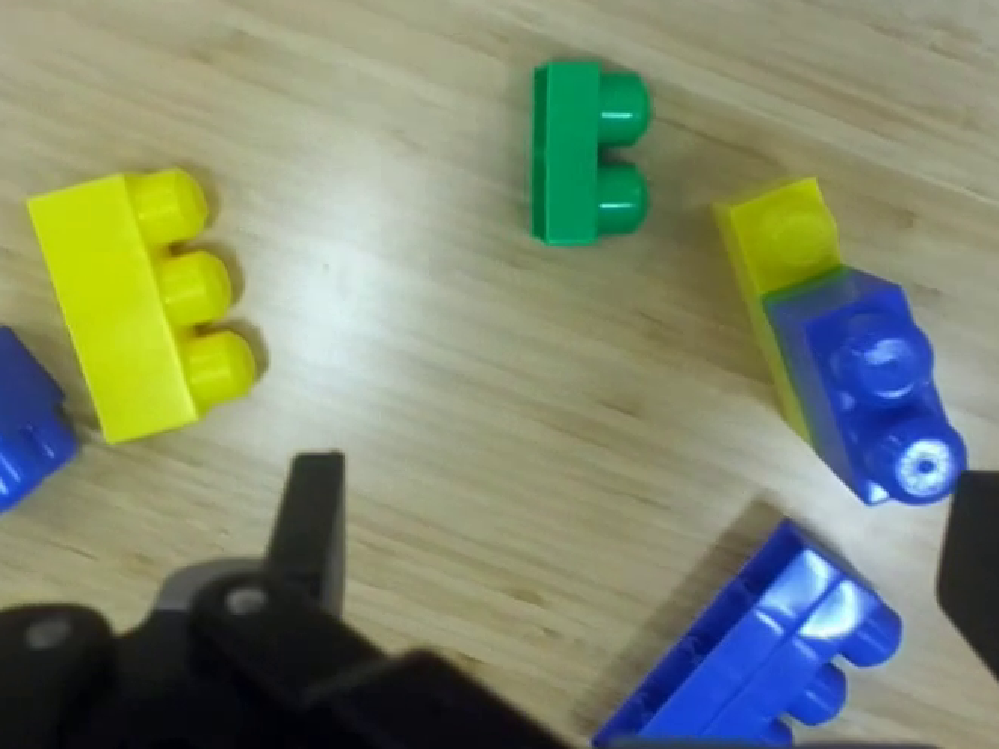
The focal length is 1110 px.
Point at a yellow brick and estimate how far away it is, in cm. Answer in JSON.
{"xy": [141, 290], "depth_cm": 41.2}
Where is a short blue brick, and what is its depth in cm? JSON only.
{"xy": [798, 615], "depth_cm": 41.8}
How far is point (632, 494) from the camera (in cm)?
45.3
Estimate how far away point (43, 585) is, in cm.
47.8
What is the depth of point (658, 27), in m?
0.410
